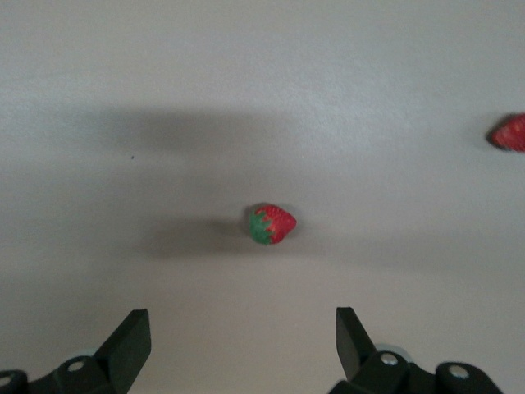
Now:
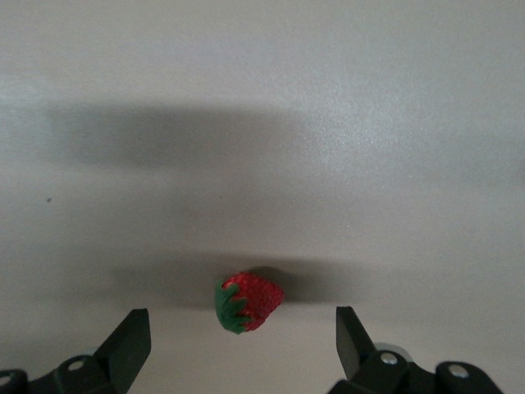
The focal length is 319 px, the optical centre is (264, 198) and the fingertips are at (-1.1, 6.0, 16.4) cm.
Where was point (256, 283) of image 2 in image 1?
[278, 212]
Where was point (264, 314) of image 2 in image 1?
[284, 232]
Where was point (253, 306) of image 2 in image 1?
[277, 226]
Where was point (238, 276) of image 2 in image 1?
[265, 208]
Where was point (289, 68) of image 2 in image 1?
[284, 71]
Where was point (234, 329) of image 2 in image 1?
[263, 241]
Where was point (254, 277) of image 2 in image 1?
[276, 208]
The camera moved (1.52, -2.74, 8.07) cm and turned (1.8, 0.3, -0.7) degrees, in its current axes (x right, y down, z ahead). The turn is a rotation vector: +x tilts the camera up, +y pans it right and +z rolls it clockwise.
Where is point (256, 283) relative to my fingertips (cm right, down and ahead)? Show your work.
In image 1: (278, 212)
Lens distortion: small
With the camera's turn undone = (278, 212) rotated by (-1.8, -0.3, 0.7) degrees = (276, 222)
Parallax in y = 222 - 283 = -61 px
Pixels from centre = 222 - 198 = 24 px
Depth = (focal length × move down - pixels from centre × move ahead) / parallax = (319 × (-2.74) - 24 × 8.07) / (-61) = (-874.06 - 193.68) / (-61) = -1067.74 / (-61) = 17.5 cm
Right of the camera = (x - centre x) × depth / focal length = (256 - 264) × 17.5 / 319 = -0.4 cm
Down from the camera = (y - centre y) × depth / focal length = (283 - 198) × 17.5 / 319 = 4.7 cm
Offset = (right, down, depth) - fingertips = (-0.4, 4.7, 17.5) - (-1.1, 6.0, 16.4) = (0.7, -1.3, 1.1) cm
Between the fingers? maybe
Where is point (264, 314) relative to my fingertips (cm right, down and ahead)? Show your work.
In image 1: (284, 232)
Lens distortion: small
With the camera's turn undone = (284, 232) rotated by (-1.8, -0.3, 0.7) degrees = (282, 242)
Parallax in y = 242 - 314 = -72 px
Pixels from centre = 242 - 198 = 44 px
Depth = (focal length × move down - pixels from centre × move ahead) / parallax = (319 × (-2.74) - 44 × 8.07) / (-72) = (-874.06 - 355.08) / (-72) = -1229.14 / (-72) = 17.1 cm
Right of the camera = (x - centre x) × depth / focal length = (264 - 264) × 17.1 / 319 = 0.0 cm
Down from the camera = (y - centre y) × depth / focal length = (314 - 198) × 17.1 / 319 = 6.2 cm
Offset = (right, down, depth) - fingertips = (0.0, 6.2, 17.1) - (-1.1, 6.0, 16.4) = (1.1, 0.2, 0.7) cm
Between the fingers? maybe
